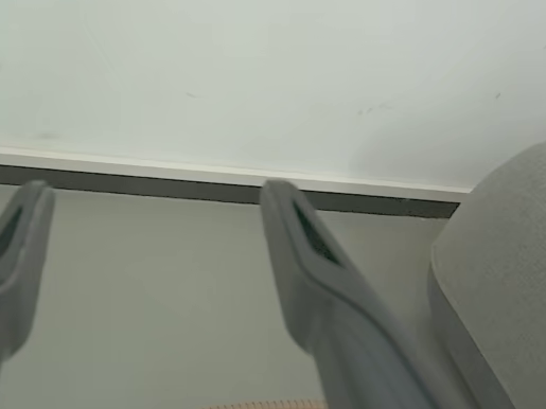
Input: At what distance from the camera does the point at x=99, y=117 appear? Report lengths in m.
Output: About 0.720m.
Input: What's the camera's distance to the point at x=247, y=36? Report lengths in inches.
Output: That's 27.6in.
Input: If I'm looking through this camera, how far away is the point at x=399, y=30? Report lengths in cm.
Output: Looks like 76.0cm.
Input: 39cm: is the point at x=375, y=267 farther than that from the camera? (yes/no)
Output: Yes
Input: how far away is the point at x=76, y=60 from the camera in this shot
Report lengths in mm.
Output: The point at x=76, y=60 sits about 651mm away.
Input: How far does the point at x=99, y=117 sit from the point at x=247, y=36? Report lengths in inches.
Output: Just about 9.5in.
